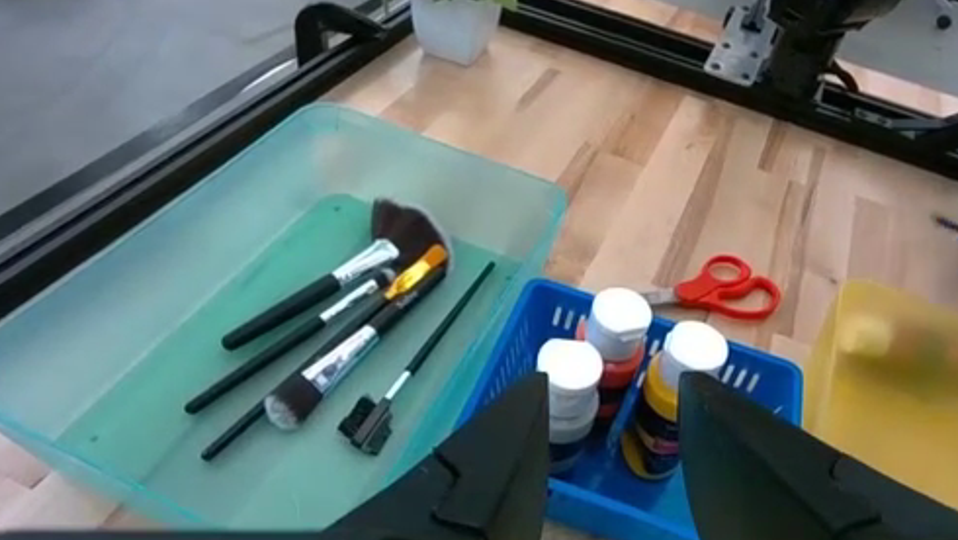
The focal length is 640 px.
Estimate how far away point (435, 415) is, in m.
0.29
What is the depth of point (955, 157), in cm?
58.7
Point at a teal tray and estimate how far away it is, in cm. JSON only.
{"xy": [81, 374], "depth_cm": 31.3}
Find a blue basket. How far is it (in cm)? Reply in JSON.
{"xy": [624, 507], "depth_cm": 26.6}
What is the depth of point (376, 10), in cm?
59.4
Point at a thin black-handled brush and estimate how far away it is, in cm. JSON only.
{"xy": [364, 427], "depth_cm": 32.6}
